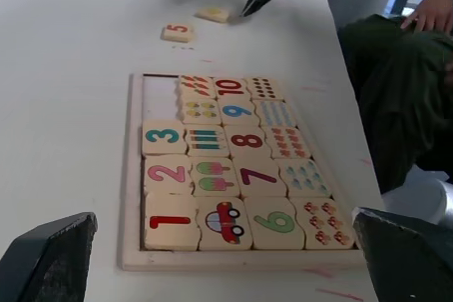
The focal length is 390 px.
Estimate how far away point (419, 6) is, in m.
0.926
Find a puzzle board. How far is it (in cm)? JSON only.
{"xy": [231, 188], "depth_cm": 22.9}
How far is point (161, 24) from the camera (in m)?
0.421
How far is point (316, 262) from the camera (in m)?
0.197
